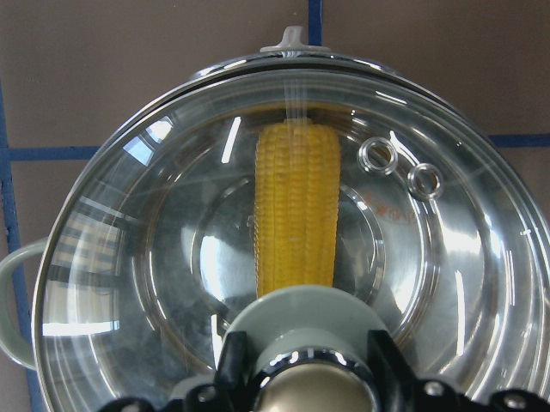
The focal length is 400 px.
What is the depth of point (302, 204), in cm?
21.7
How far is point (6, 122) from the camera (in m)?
0.298
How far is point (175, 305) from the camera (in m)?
0.279
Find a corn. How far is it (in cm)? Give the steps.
Location: (296, 150)
Edge pixels: (254, 207), (337, 209)
Apparent size = √((337 - 254)² + (209 - 207)²) = 83 px
Real size ≈ 4.8 cm
Distance from the camera = focal length × real size / apparent size = 400 × 4.8 / 83 = 23.1 cm
